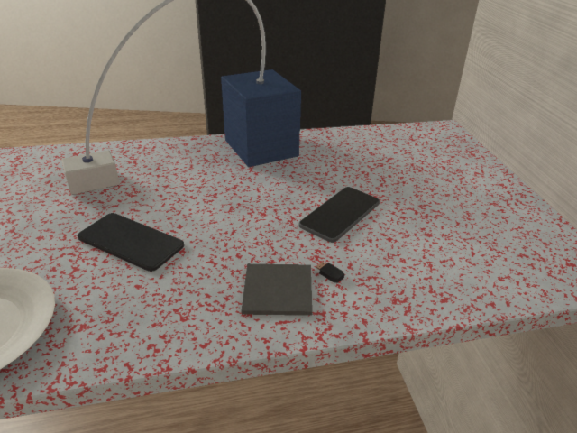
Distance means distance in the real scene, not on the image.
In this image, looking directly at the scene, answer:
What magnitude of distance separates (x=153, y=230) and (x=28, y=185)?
275 millimetres

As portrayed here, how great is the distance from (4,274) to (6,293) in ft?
0.097

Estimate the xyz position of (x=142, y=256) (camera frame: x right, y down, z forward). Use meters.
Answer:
(-0.201, 0.056, 0.682)

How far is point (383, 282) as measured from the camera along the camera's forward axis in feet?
2.153

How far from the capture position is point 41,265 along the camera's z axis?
2.221ft

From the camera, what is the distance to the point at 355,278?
0.663 metres

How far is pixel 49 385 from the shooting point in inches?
20.58

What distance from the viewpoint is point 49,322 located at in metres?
0.571

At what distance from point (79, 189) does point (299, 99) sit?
406 millimetres

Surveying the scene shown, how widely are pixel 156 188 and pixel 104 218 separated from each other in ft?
0.384

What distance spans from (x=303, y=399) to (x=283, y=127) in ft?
3.190

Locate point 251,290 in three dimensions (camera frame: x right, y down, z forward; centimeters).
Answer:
(-4.8, 9.5, 63.2)

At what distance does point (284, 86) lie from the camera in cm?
87.9

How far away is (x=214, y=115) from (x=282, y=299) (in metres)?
1.888

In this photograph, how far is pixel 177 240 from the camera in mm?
713

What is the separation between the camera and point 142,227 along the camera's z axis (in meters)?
0.736

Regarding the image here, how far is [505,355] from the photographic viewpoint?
0.996 metres

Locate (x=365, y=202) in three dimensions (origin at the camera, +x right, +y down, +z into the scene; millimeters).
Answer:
(129, -23, 802)
